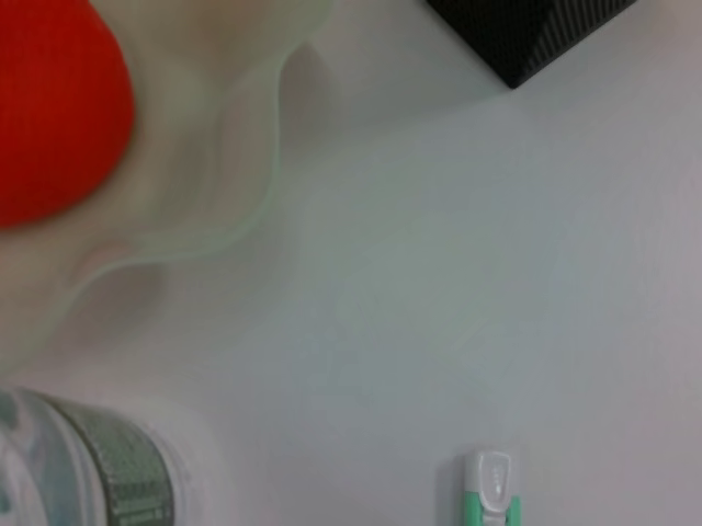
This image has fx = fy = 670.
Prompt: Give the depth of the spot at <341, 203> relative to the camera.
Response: About 9.0 in.

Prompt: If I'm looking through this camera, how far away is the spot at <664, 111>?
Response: About 9.4 in.

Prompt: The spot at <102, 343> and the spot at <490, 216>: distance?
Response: About 5.3 in.

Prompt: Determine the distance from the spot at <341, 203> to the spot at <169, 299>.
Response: About 2.6 in.

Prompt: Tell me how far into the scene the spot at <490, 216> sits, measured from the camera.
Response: About 9.0 in.

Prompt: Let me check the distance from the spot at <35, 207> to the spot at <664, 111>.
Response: About 8.4 in.

